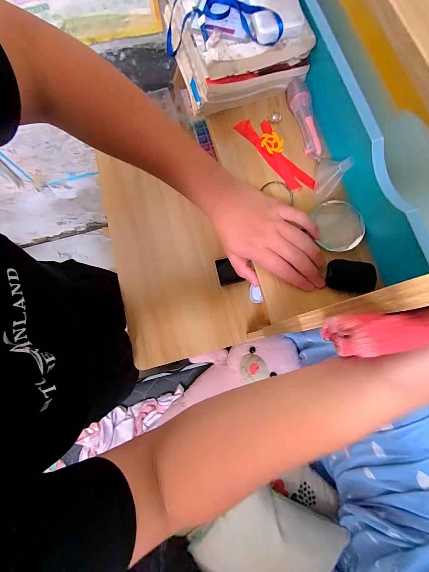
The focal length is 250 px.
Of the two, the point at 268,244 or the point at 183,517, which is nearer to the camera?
the point at 183,517

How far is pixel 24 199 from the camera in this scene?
3.789 feet

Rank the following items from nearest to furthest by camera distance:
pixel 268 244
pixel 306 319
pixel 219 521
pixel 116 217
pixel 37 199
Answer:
pixel 306 319 → pixel 268 244 → pixel 219 521 → pixel 116 217 → pixel 37 199

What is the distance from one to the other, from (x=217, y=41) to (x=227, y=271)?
0.478m

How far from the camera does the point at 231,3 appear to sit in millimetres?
380

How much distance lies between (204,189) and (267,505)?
903mm

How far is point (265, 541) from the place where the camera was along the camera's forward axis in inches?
27.89

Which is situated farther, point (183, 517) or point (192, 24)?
point (192, 24)

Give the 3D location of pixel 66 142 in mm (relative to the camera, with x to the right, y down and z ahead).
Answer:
(-549, -533, 942)

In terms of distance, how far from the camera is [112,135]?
315mm

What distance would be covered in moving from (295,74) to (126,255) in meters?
0.841

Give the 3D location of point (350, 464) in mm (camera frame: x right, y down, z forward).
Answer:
(316, 415, 588)

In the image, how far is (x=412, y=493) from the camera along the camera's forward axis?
1.379 ft

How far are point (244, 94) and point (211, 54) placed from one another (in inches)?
2.90

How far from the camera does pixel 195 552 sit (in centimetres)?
74.3

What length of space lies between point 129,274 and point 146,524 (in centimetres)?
92.7

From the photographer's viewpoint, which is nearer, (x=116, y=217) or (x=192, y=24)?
(x=192, y=24)

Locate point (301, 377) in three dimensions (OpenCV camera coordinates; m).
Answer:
(0.074, 0.079, 0.217)

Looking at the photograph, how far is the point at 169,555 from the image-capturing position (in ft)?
2.525

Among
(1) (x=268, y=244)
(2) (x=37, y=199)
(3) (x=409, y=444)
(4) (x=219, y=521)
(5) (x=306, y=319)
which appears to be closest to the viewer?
(5) (x=306, y=319)

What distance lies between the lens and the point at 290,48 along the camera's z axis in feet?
1.213

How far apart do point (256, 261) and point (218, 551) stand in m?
0.869

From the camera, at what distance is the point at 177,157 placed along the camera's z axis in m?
0.321
